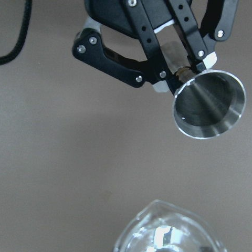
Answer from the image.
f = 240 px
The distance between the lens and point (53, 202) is 41.4 centimeters.
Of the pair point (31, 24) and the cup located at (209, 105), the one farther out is point (31, 24).
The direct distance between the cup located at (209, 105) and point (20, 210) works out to 37.8 centimeters.
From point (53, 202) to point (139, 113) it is 20.7 centimeters.
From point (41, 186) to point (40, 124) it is 10.4 centimeters.
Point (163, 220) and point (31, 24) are 36.3 centimeters apart.
